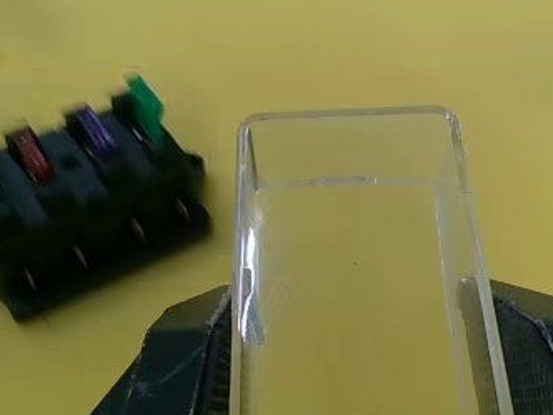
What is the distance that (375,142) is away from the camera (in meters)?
0.112

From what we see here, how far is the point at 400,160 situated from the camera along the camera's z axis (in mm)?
114

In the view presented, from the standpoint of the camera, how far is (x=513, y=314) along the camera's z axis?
0.080m

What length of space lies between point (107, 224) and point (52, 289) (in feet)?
0.077

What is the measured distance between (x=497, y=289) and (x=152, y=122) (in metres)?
0.123

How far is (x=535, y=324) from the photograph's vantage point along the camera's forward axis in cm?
7.3

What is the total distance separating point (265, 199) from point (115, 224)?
0.084 m

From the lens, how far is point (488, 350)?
80 mm

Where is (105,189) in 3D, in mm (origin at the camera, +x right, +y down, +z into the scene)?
(-46, -5, 178)

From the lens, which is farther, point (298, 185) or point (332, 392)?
point (298, 185)

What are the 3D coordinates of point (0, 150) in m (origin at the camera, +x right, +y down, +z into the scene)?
(-0.074, -0.015, 0.180)

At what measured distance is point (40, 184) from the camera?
0.571ft

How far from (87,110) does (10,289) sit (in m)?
0.053

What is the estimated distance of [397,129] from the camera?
4.35 inches

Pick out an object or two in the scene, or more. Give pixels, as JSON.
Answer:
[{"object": "clear cover", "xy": [365, 314]}]

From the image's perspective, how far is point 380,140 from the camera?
112mm
